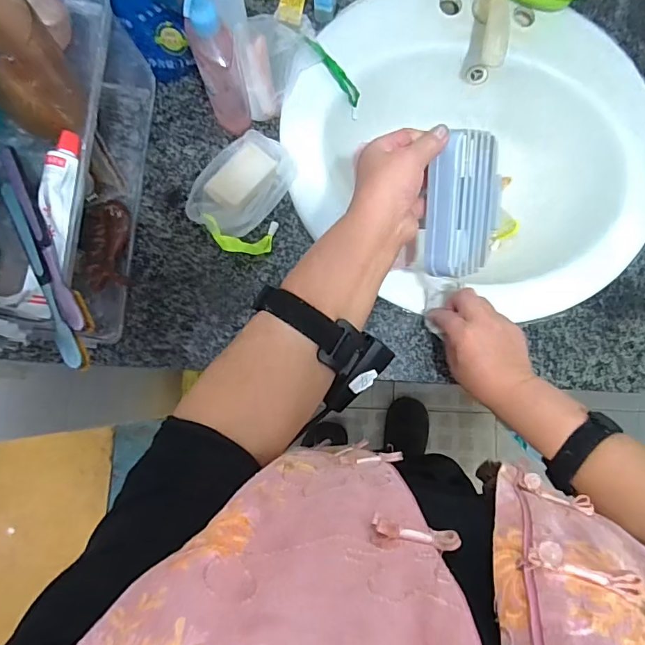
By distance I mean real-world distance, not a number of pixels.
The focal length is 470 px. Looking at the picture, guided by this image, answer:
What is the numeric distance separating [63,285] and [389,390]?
100.4 cm

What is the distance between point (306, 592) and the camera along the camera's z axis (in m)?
0.174

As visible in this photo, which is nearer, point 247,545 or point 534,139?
point 247,545

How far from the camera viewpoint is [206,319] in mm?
565

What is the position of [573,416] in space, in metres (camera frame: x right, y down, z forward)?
(0.219, 0.083, 0.386)

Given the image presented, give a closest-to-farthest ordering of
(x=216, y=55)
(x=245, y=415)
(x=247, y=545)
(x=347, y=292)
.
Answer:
(x=247, y=545) → (x=245, y=415) → (x=347, y=292) → (x=216, y=55)

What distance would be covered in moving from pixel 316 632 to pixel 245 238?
0.470 meters

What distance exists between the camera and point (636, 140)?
0.590 meters

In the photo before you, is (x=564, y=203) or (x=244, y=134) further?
(x=564, y=203)

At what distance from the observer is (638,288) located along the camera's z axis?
0.574m

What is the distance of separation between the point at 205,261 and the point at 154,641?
462 millimetres

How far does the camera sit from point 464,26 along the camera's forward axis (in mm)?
613

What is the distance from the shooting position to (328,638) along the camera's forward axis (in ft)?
0.508

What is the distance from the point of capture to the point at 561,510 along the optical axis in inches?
10.10

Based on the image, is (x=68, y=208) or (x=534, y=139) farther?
(x=534, y=139)

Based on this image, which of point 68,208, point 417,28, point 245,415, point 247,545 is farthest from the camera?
point 417,28

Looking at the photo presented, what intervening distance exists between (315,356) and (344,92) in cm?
41.5

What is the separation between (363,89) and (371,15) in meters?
0.092

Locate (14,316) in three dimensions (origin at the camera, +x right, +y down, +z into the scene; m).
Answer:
(-0.234, -0.003, 0.376)

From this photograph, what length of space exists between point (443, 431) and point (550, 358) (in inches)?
30.16

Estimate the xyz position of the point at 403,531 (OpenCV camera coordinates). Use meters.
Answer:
(0.039, 0.100, 0.215)

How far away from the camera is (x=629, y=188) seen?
0.585 meters

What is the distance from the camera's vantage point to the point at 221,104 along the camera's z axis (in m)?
0.528
